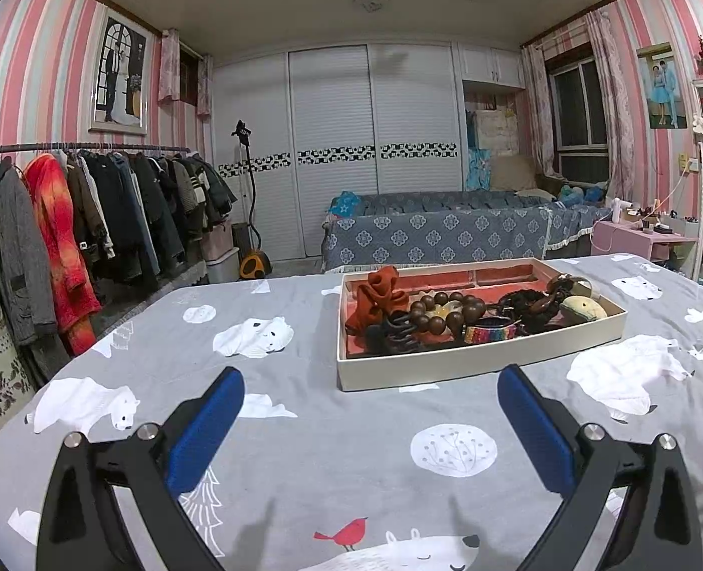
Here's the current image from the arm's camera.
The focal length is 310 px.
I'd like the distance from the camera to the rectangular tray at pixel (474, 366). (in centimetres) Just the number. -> 26.0
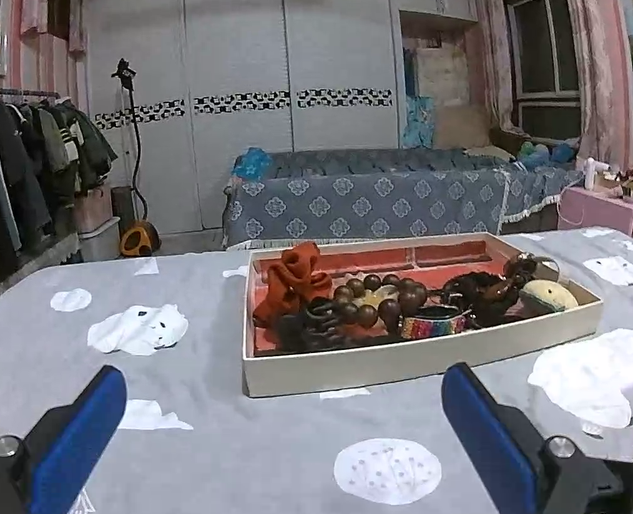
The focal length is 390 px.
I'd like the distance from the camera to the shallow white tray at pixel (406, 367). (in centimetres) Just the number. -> 27.1
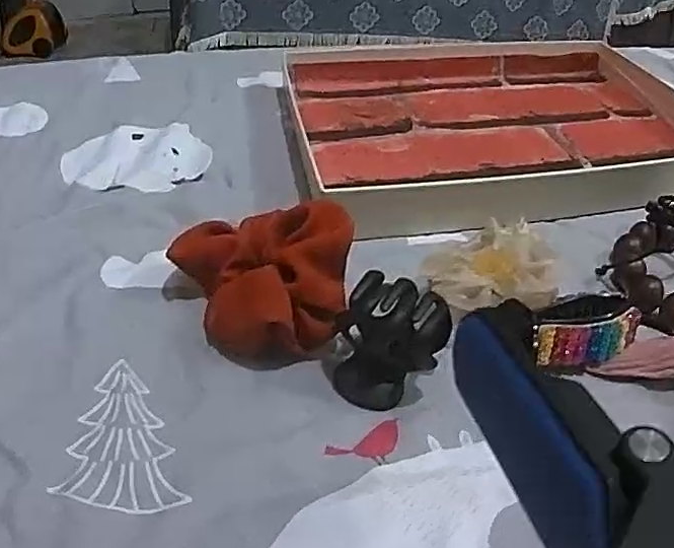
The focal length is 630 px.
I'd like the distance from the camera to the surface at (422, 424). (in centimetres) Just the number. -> 25.6
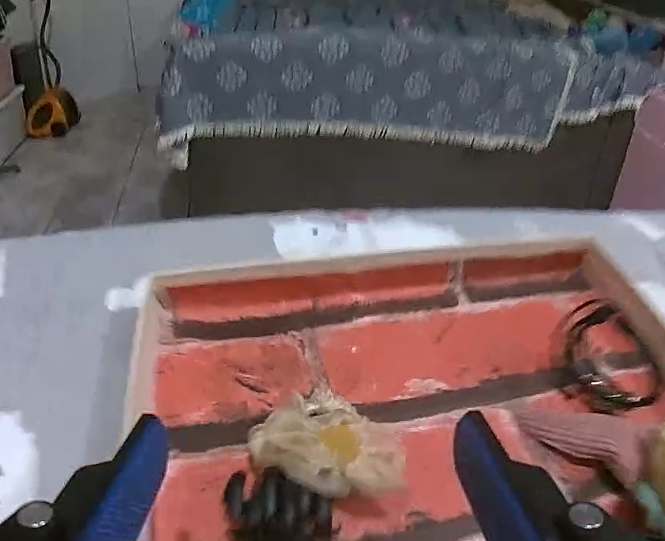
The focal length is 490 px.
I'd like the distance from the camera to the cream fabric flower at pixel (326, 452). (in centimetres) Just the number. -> 18.4
